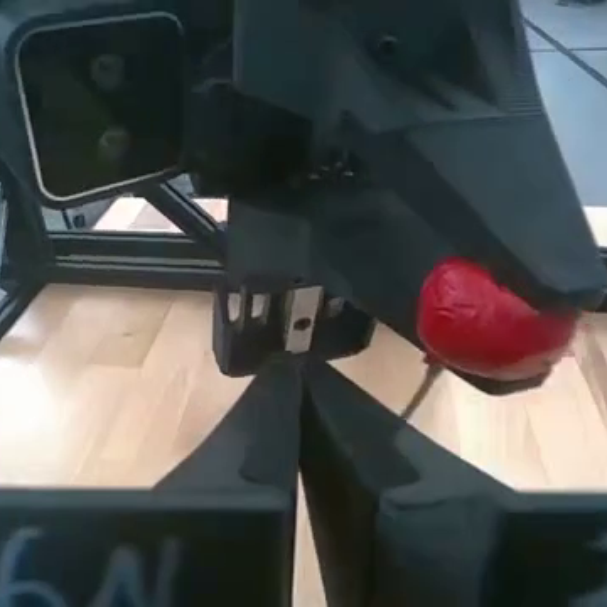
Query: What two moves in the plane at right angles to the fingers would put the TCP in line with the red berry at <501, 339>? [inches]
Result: 1.1 in right, 0.9 in up
